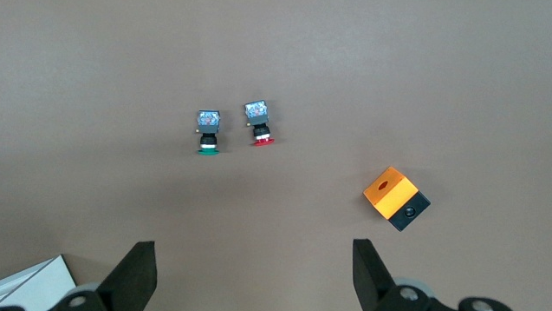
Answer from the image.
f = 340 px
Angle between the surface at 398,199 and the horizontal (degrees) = 2°
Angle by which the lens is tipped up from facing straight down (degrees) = 13°
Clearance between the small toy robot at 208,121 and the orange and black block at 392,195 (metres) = 0.272 m
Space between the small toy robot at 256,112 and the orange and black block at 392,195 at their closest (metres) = 0.189 m
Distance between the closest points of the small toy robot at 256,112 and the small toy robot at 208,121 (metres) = 0.046 m
